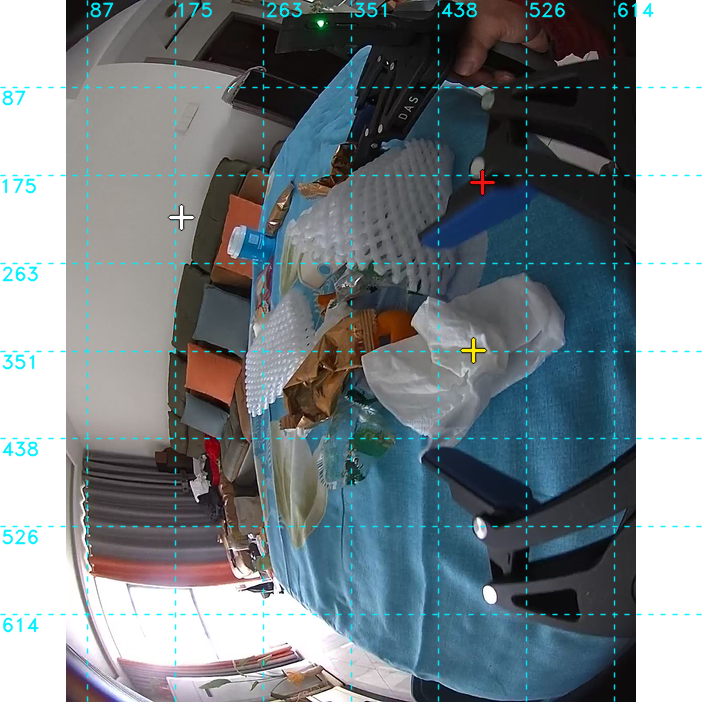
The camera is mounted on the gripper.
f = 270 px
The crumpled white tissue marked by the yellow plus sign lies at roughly four inches from the camera.
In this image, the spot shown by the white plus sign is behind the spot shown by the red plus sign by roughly fifty-two inches.
